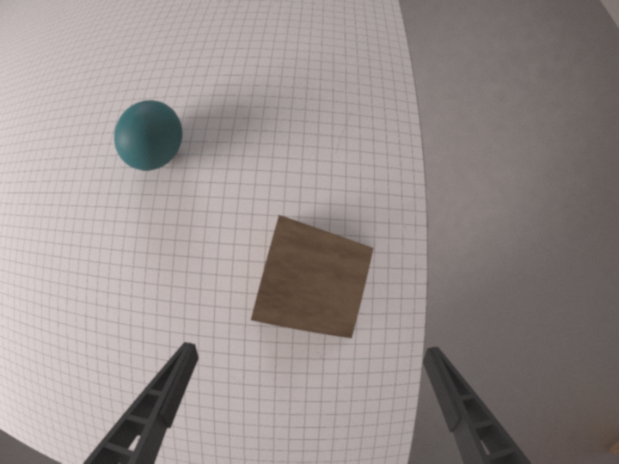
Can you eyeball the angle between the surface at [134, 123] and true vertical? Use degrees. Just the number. 81
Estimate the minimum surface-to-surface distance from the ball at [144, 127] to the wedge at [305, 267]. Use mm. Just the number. 72
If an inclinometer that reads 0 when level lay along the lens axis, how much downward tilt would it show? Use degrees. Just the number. 80
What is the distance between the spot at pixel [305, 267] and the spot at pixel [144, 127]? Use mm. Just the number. 114
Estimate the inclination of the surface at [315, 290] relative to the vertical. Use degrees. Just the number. 69
